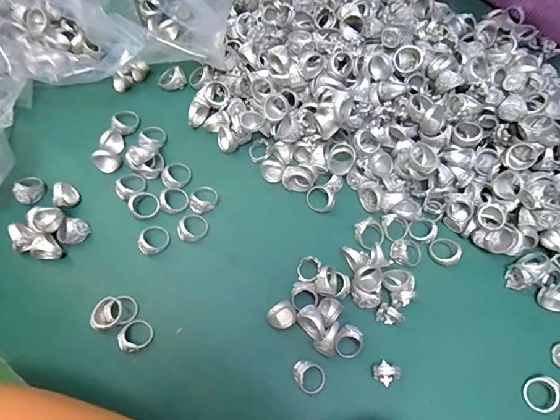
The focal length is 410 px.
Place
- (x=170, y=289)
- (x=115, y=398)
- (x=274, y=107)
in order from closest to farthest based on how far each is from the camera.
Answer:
(x=115, y=398)
(x=170, y=289)
(x=274, y=107)

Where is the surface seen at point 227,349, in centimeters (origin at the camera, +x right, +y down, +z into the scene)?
(-4.5, 12.0, 35.2)

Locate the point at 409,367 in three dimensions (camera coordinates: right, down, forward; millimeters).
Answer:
(112, 136, 356)

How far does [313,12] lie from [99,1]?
0.220 m

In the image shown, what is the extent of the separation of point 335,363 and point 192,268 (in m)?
0.152

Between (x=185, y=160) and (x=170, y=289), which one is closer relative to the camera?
(x=170, y=289)

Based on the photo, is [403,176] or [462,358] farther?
[403,176]

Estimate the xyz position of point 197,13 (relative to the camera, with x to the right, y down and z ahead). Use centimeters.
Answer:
(-9.8, -23.3, 48.9)

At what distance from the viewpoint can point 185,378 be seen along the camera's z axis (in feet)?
1.118

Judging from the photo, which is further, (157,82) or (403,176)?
(157,82)

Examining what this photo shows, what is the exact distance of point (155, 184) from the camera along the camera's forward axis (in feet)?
1.338

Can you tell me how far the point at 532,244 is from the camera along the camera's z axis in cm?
38.9

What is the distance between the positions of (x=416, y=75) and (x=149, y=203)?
0.285 metres

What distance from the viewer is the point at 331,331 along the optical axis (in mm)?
342

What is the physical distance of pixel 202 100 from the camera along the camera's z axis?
0.425 metres

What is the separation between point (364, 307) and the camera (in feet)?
1.212

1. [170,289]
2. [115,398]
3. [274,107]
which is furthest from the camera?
[274,107]

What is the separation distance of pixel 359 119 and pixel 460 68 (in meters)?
0.101

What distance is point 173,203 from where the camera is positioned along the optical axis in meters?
0.399

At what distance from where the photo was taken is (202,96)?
42.6 centimetres

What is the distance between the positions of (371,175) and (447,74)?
4.42 inches

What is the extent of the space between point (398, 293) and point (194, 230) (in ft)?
0.640

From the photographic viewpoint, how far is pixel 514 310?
37.6 centimetres
